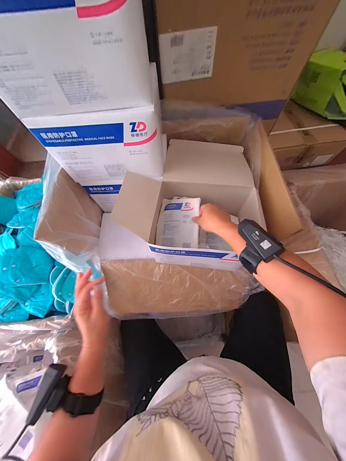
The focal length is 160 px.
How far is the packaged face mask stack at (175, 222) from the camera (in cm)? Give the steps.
Endpoints: (178, 197), (178, 248)
True span ≈ 15.5 cm
Span in pixels = 248 − 197 = 51 px
Distance = focal length × true span ÷ span in pixels = 160 × 15.5 ÷ 51 = 48.6 cm
